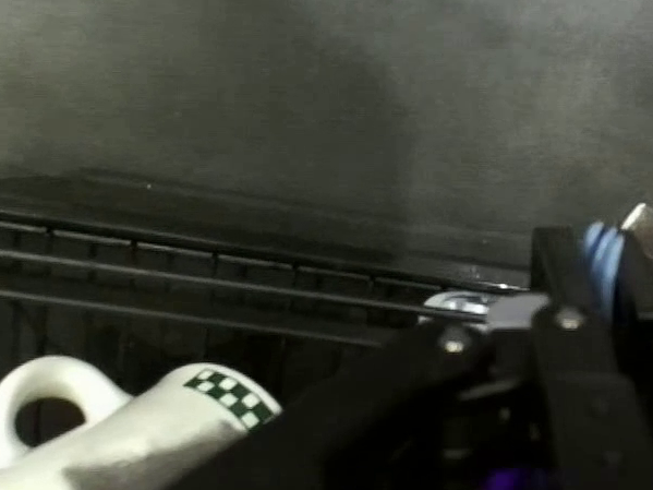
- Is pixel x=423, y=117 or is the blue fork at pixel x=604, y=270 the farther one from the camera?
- Pixel x=423, y=117
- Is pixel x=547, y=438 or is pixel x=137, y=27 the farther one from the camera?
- Pixel x=137, y=27
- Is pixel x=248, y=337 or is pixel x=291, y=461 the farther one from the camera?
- Pixel x=248, y=337
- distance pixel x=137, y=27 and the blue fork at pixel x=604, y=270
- Around 213 mm
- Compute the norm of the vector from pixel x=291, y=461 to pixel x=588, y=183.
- Around 250 mm
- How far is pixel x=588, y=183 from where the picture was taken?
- Around 315 mm
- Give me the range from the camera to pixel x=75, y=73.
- Around 308 mm
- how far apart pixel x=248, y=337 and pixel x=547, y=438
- Around 214 mm
